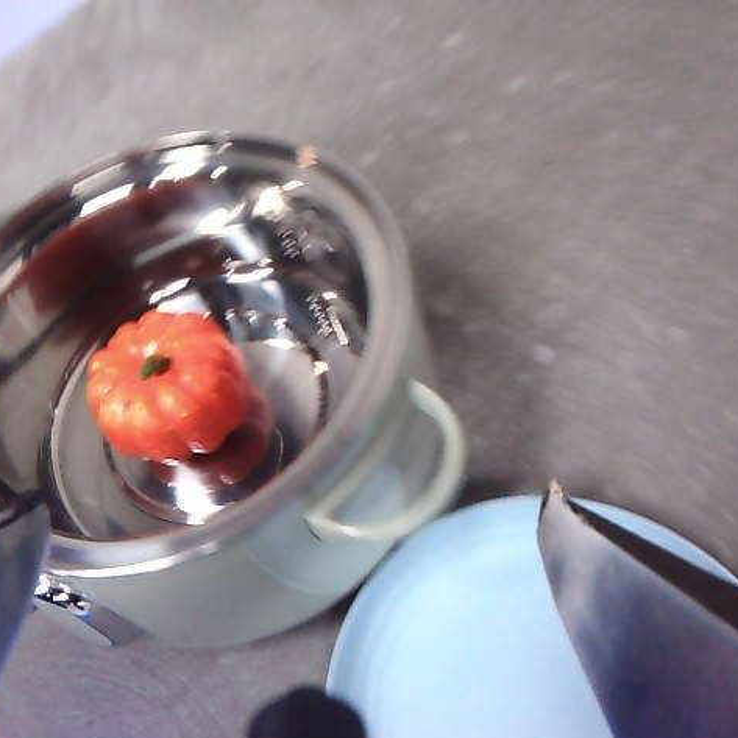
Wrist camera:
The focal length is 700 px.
Looking at the steamer and the orange-red pumpkin, what sits nearer the lens is the steamer.
In this image, the depth of the blue plate is roughly 338 mm.
A grasp on the orange-red pumpkin requires a jaw opening of about 76 mm.
Between the blue plate at pixel (471, 640) and the orange-red pumpkin at pixel (167, 383), the distance is 190 mm.
